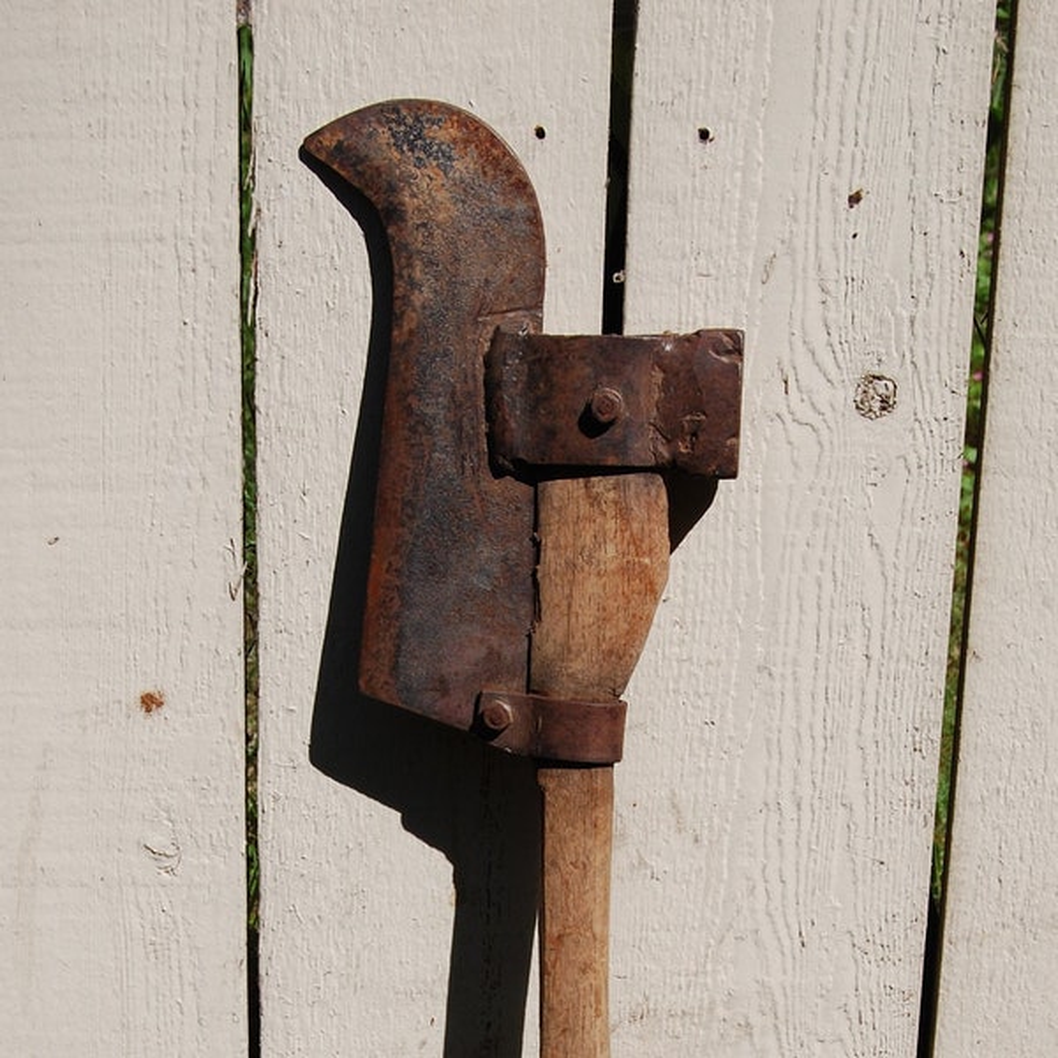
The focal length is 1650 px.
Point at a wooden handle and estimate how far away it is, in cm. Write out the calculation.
Pixel: (577, 912)
Opposite edges: (573, 1057), (577, 767)
Span in pixels = √((577 - 573)² + (1057 - 767)²) = 290 px
Real span ≈ 11.9 cm
Depth = focal length · real span / span in pixels = 1650 · 11.9 / 290 = 67.7 cm
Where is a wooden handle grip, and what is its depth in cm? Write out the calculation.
Pixel: (588, 665)
Opposite edges: (566, 1057), (603, 480)
Span in pixels = √((603 - 566)² + (1057 - 480)²) = 578 px
Real span ≈ 23.4 cm
Depth = focal length · real span / span in pixels = 1650 · 23.4 / 578 = 66.8 cm
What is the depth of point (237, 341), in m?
0.714
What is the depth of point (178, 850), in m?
0.747
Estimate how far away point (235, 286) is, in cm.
71.2
